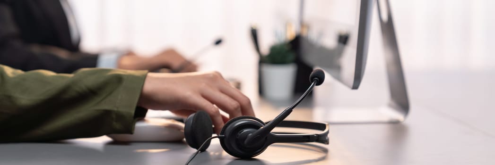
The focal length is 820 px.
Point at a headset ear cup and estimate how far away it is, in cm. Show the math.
Position in the image: (234, 136)
Edge pixels: (238, 157), (244, 116)
Size in the image = √((244 - 238)² + (157 - 116)²) = 41 px
Actual size ≈ 5.2 cm
Distance from the camera = focal length · actual size / size in the image = 820 · 5.2 / 41 = 104.0 cm
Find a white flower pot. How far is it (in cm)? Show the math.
Position in the image: (278, 80)
Edge pixels: (275, 99), (280, 64)
Size in the image = √((280 - 275)² + (99 - 64)²) = 35 px
Actual size ≈ 7.4 cm
Distance from the camera = focal length · actual size / size in the image = 820 · 7.4 / 35 = 173.4 cm
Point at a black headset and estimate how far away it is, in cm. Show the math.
Position in the image: (254, 130)
Edge pixels: (186, 141), (327, 124)
Size in the image = √((327 - 186)² + (141 - 124)²) = 142 px
Actual size ≈ 18.0 cm
Distance from the camera = focal length · actual size / size in the image = 820 · 18.0 / 142 = 103.9 cm
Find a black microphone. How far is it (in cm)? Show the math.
Position in the image: (273, 123)
Edge pixels: (247, 145), (324, 72)
Size in the image = √((324 - 247)² + (145 - 72)²) = 106 px
Actual size ≈ 13.2 cm
Distance from the camera = focal length · actual size / size in the image = 820 · 13.2 / 106 = 102.1 cm
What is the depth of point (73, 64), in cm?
215.9
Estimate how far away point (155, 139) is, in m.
1.147
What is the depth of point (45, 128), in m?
1.144
